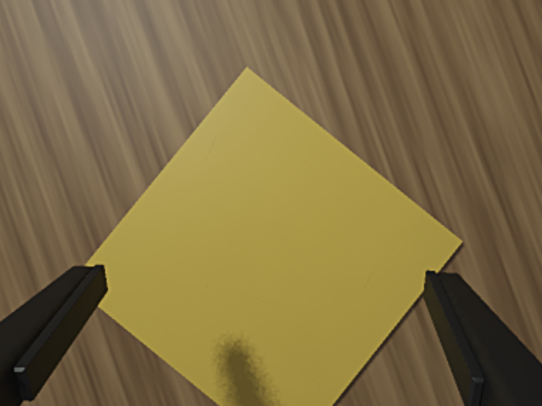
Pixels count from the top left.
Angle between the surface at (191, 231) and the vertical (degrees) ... 90°
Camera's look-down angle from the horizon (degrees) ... 87°
